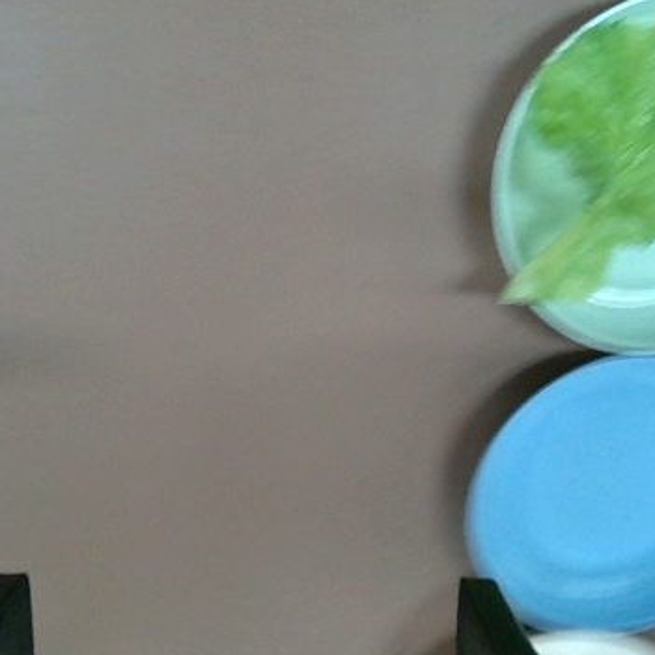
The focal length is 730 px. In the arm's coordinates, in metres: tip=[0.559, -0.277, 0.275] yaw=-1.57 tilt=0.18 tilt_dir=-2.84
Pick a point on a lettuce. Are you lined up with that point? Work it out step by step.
Lettuce: at (616, 103)
Where the gripper would land: (246, 328)
Error right in the picture ≈ 0.207 m
Error up in the picture ≈ 0.125 m
Picture right, in the arm's axes = (cos(yaw), sin(yaw)) = (cos(-1.57), sin(-1.57)) = (0.001, -1.000)
Picture up, in the arm's axes = (-sin(yaw), cos(yaw)) = (1.000, 0.001)
Move = error right * picture right + error up * picture up = 0.207 * (0.001, -1.000) + 0.125 * (1.000, 0.001) = (0.125, -0.207) m
Goal = tip + move = (0.559, -0.277) + (0.125, -0.207) = (0.684, -0.484) m
Length of the move = sqrt(0.125^2 + (-0.207)^2) = 0.242 m
Lined up (within 0.02 m)? 0.242 >= 0.02, so no
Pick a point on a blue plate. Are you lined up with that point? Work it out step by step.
Blue plate: at (626, 489)
Where the gripper would land: (246, 328)
Error right in the picture ≈ 0.247 m
Error up in the picture ≈ -0.119 m
Picture right, in the arm's axes = (cos(yaw), sin(yaw)) = (cos(-1.57), sin(-1.57)) = (0.001, -1.000)
Picture up, in the arm's axes = (-sin(yaw), cos(yaw)) = (1.000, 0.001)
Move = error right * picture right + error up * picture up = 0.247 * (0.001, -1.000) + (-0.119) * (1.000, 0.001) = (-0.119, -0.247) m
Goal = tip + move = (0.559, -0.277) + (-0.119, -0.247) = (0.440, -0.524) m
Length of the move = sqrt((-0.119)^2 + (-0.247)^2) = 0.274 m
Lined up (within 0.02 m)? 0.274 >= 0.02, so no
